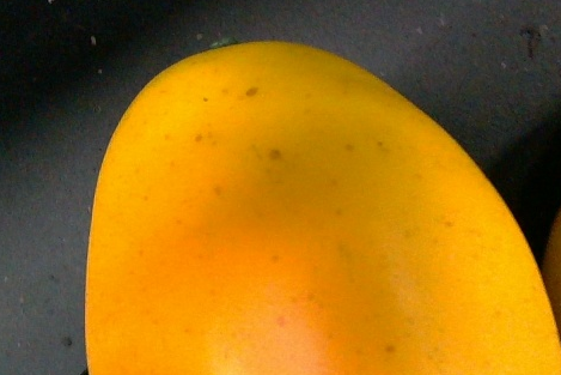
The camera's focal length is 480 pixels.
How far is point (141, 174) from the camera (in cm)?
6.5
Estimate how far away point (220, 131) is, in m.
0.062
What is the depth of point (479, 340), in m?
0.057
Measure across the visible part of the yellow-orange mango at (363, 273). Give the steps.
Physical size ~ 6.4 cm
Edge pixels: (87, 273), (538, 273)
Size in pixels = 538 - 87 = 451 px
